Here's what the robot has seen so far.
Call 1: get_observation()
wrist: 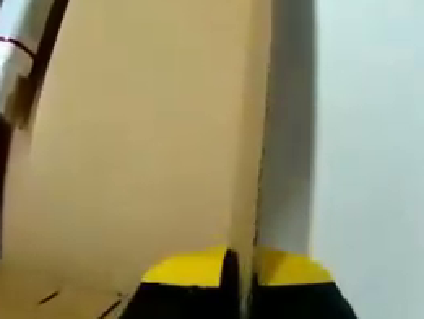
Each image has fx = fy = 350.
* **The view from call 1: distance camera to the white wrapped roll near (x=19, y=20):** 15 cm
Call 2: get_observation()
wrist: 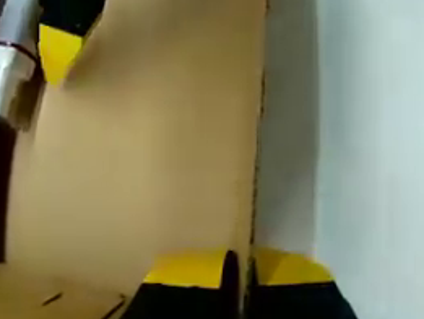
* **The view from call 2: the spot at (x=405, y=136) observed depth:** 16 cm
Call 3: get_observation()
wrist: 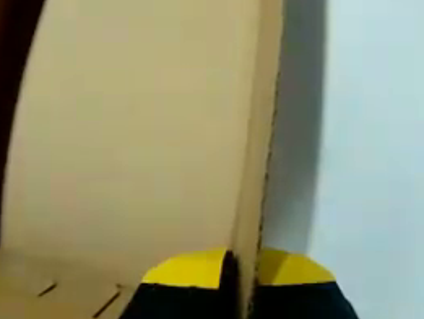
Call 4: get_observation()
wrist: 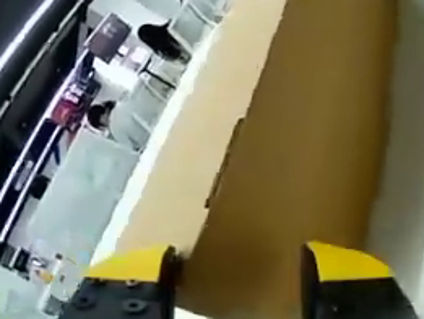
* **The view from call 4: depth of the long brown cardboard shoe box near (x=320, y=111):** 16 cm
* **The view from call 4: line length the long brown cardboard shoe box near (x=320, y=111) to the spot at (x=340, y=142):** 2 cm
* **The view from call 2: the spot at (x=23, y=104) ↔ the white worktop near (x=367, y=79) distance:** 19 cm
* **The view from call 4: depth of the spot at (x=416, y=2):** 20 cm
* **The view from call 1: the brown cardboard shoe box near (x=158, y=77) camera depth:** 17 cm
